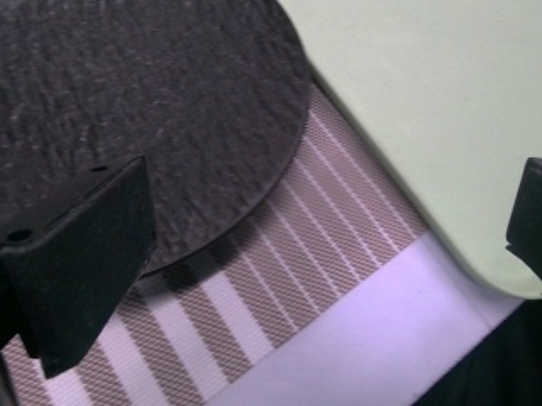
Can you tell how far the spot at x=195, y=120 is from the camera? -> 188 millimeters
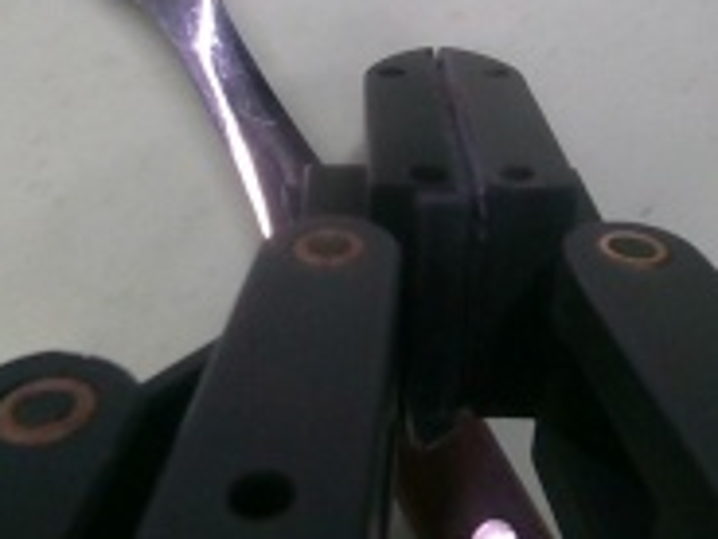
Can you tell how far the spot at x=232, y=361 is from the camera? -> 66 millimeters
